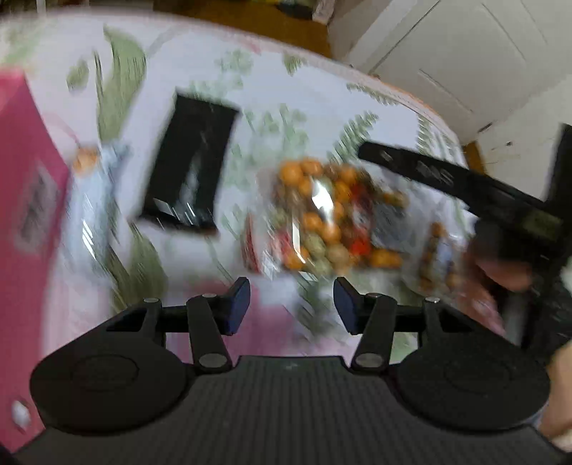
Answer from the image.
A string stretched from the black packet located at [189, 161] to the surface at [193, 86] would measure 9 cm.
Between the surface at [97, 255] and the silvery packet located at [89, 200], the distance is 3 cm.
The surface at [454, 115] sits 120 cm from the camera.
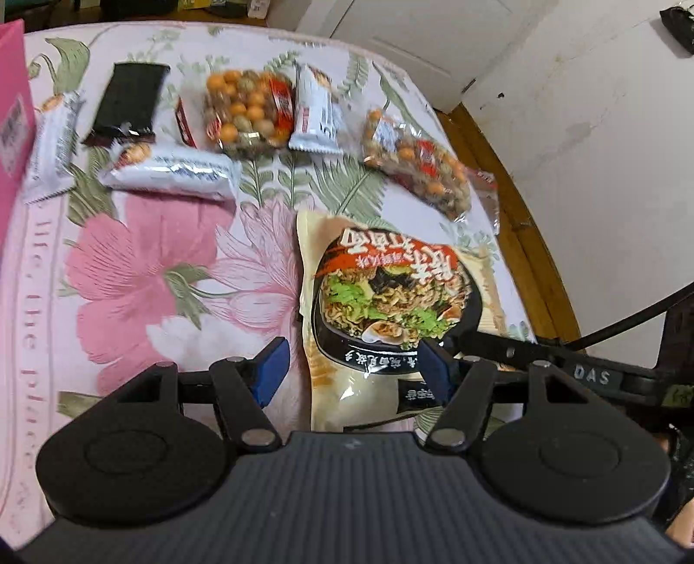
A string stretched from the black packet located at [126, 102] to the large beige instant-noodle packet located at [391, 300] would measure 26 cm.
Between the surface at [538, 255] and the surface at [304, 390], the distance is 143 cm.
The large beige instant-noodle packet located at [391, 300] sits 20 cm from the camera.
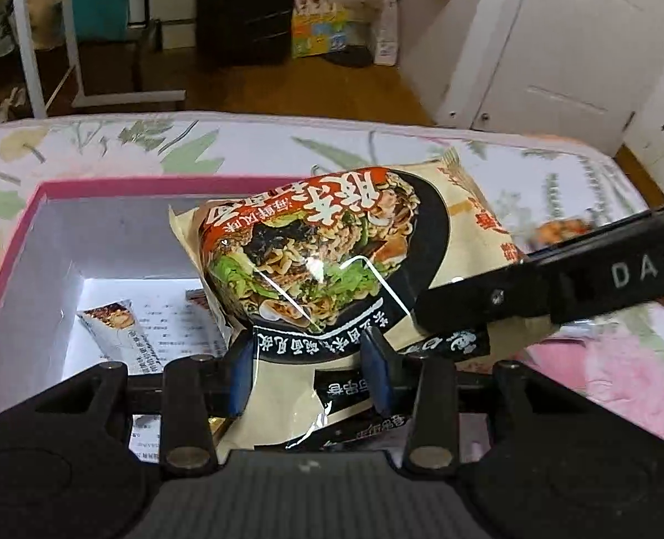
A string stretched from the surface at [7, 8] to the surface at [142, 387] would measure 158 cm.
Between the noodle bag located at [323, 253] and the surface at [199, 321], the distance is 18 cm.
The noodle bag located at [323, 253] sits 16 cm from the camera.
